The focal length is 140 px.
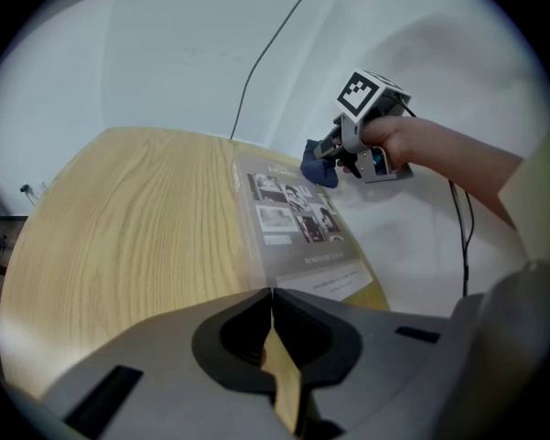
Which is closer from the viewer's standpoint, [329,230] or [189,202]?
[189,202]

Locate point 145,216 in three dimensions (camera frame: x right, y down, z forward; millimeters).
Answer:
(-151, -4, 125)

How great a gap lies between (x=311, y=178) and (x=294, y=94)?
0.366 m

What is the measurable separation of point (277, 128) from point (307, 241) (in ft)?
1.647

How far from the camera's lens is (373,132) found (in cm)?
15.2

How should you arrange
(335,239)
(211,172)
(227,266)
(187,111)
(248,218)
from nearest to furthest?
1. (227,266)
2. (248,218)
3. (335,239)
4. (211,172)
5. (187,111)

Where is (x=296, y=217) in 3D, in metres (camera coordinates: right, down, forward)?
(0.028, -0.004, 0.183)

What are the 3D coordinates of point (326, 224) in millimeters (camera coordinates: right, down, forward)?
(79, 7, 205)

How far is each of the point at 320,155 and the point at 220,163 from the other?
209 millimetres

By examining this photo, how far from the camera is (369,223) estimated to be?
1.003 feet

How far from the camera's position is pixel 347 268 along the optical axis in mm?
165

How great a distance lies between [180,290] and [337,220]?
24.3 centimetres

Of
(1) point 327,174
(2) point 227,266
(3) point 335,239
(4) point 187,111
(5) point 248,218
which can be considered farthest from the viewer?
(4) point 187,111

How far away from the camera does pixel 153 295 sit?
0.085 m

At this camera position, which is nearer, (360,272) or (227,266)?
(227,266)

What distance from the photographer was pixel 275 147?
51.5cm

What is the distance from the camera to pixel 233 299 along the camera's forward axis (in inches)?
3.29

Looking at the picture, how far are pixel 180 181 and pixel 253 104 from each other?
16.45 inches

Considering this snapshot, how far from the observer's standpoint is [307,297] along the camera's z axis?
89 millimetres

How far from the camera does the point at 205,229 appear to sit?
0.494ft

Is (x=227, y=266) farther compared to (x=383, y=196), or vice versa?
(x=383, y=196)

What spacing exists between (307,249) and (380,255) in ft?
0.809

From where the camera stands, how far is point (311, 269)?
0.455 feet
